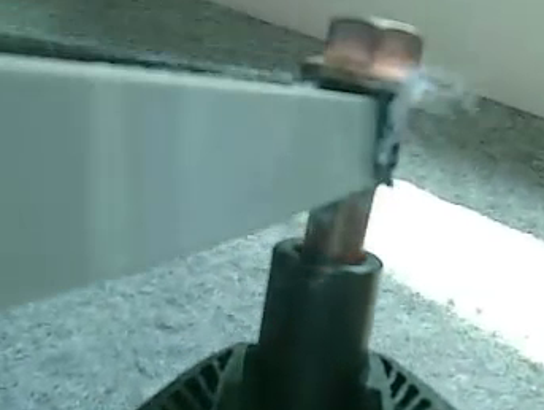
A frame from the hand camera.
[request] am i right that point 452,229 is further from camera than the black sleeve @ 319,332
Answer yes or no.
[reply] Yes.
[request] What's the distance from my viewpoint to point 149,177? I need it in cm.
[reply] 7.3
[request] Looking at this photo, what's the depth of point 256,267? I need it in cm.
[reply] 34.3
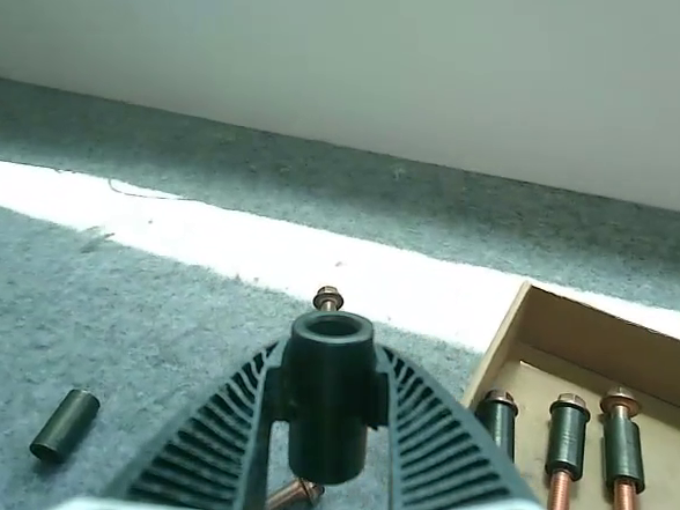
[request] am i right that the dark sleeve @ 330,406 is further from camera than point 209,375
Answer yes or no.
[reply] No.
[request] What's the distance from my viewpoint to point 512,315? I need it in cm.
[reply] 28.2
[request] Looking at this photo, what's the depth of point 152,216? I need it in cm.
[reply] 43.1
